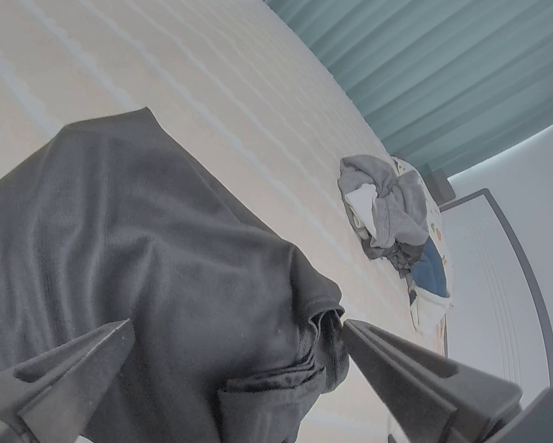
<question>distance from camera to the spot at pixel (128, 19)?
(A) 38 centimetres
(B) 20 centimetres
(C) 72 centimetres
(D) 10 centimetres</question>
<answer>(B)</answer>
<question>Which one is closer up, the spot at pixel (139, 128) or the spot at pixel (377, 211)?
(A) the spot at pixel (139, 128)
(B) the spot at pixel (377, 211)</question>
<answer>(A)</answer>
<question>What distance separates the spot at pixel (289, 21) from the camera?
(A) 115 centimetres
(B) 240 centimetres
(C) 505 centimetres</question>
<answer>(A)</answer>
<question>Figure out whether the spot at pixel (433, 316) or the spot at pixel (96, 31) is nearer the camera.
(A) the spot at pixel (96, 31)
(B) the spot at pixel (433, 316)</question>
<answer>(A)</answer>
